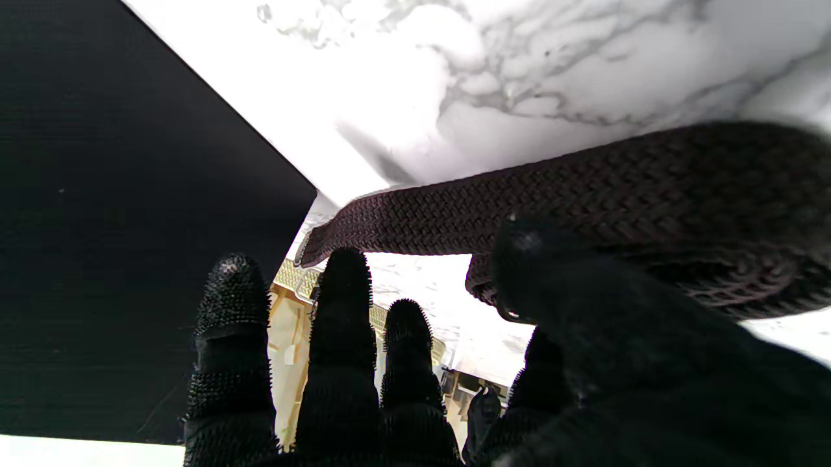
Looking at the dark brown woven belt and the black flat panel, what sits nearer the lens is the dark brown woven belt.
